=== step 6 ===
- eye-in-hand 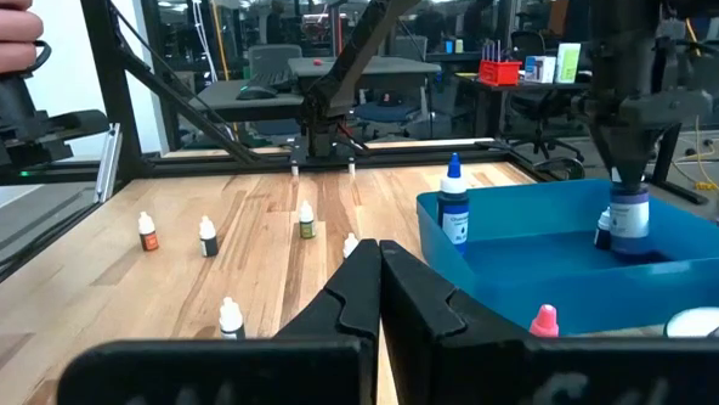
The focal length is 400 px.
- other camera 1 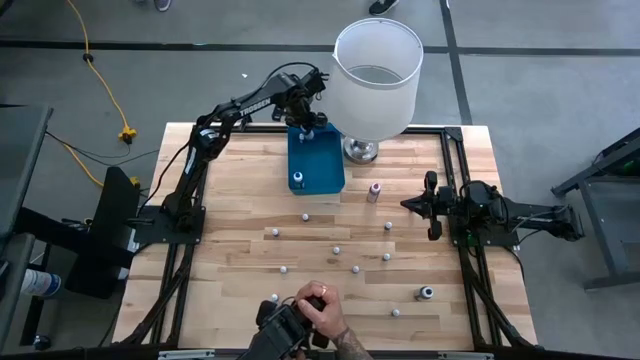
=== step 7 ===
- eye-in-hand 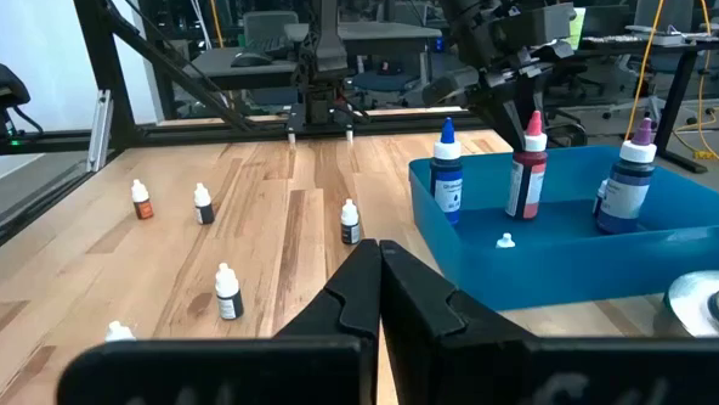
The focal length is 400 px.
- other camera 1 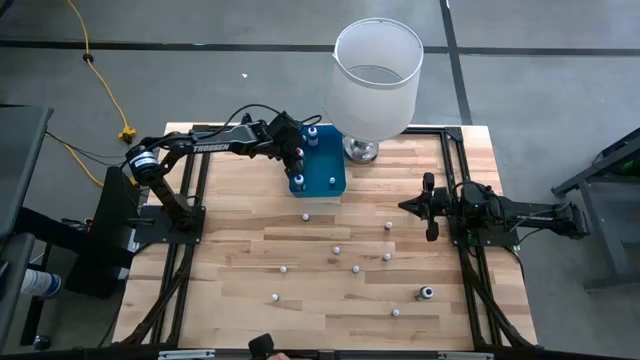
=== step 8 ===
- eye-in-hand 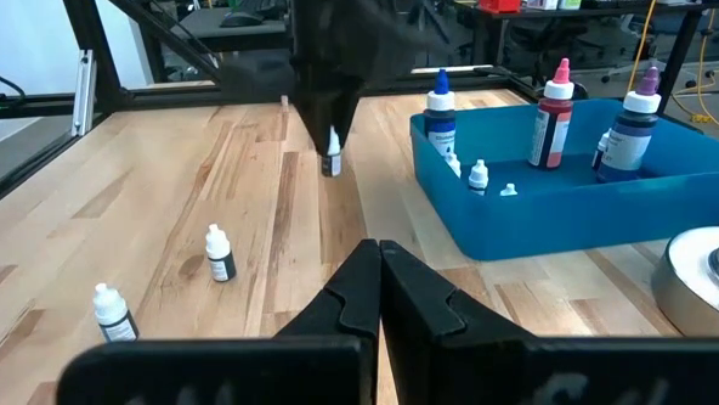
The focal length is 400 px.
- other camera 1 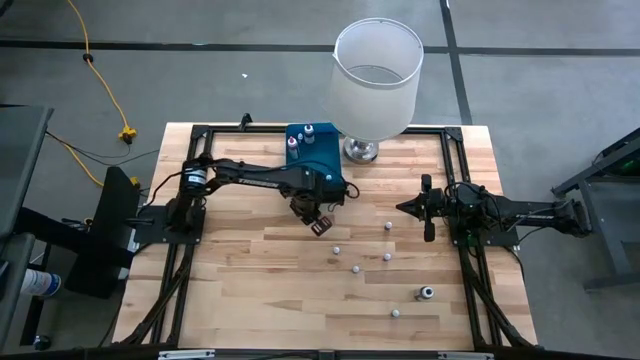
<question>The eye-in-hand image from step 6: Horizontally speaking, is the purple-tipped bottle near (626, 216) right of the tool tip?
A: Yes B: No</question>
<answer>A</answer>
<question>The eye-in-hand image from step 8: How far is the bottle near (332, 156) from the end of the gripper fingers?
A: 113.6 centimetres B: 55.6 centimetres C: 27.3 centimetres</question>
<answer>C</answer>
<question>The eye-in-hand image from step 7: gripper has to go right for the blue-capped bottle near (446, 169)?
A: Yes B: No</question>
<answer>A</answer>
